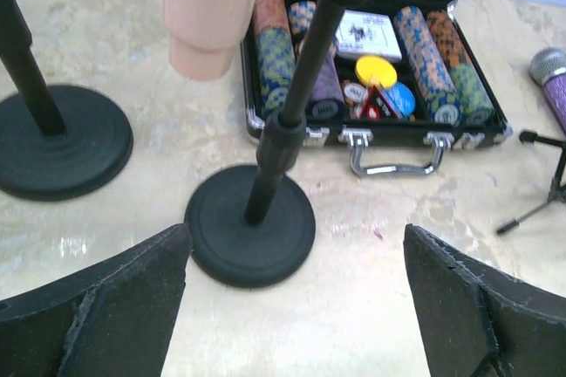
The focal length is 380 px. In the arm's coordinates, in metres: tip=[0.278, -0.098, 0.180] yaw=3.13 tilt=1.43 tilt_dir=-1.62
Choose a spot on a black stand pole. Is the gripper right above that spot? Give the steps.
Black stand pole: at (53, 139)
Where the gripper would land: (247, 319)
Error right in the image ≈ -0.167 m
Error up in the image ≈ 0.120 m
Image right, in the arm's axes = (cos(yaw), sin(yaw)) = (cos(3.13), sin(3.13)) = (-1.000, 0.012)
Image up, in the arm's axes = (-sin(yaw), cos(yaw)) = (-0.012, -1.000)
Move = error right × image right + error up × image up = -0.167 × (-1.000, 0.012) + 0.120 × (-0.012, -1.000) = (0.166, -0.122) m
New position = tip + move = (0.278, -0.098) + (0.166, -0.122) = (0.444, -0.220) m
Length of the move = √(0.166² + (-0.122)²) = 0.206 m
Lined up (within 0.02 m)? 0.206 ≥ 0.02, so no
